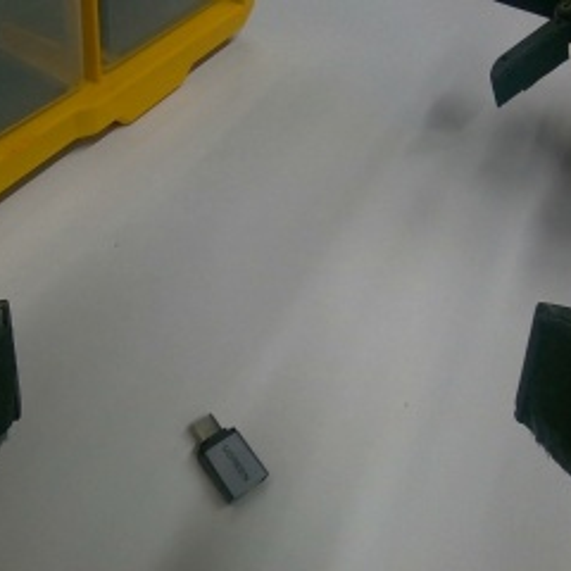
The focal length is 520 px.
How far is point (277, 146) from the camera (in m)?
0.273
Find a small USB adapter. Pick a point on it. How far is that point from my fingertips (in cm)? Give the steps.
Where the fingertips would meet: pixel (265, 320), depth ~ 11.4 cm
Small USB adapter: pixel (234, 467), depth ~ 15.8 cm
Forward = object depth - fingertip depth = 15.8 - 11.4 = 4.4 cm
Right of the fingertips ~ -0.6 cm
Down from the fingertips ~ 4.8 cm
Distance = sqrt(forward**2 + right**2 + down**2) = sqrt(4.4**2 + (-0.6)**2 + 4.8**2) = 6.5 cm
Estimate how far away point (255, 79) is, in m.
0.311
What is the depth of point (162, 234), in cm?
22.2
